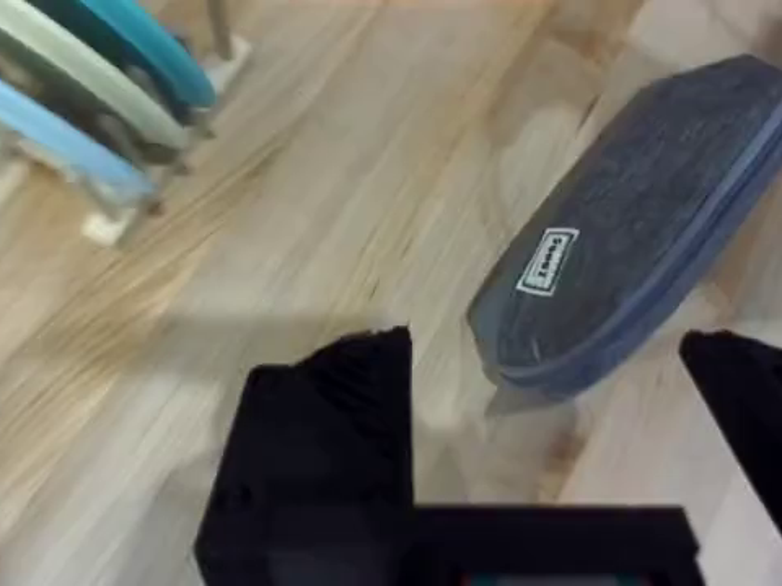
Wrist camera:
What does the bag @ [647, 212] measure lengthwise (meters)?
About 0.218m
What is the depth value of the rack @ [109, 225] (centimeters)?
About 27.6cm
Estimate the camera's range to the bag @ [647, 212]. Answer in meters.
About 0.275m
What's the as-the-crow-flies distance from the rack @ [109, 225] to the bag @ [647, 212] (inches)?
About 9.8in
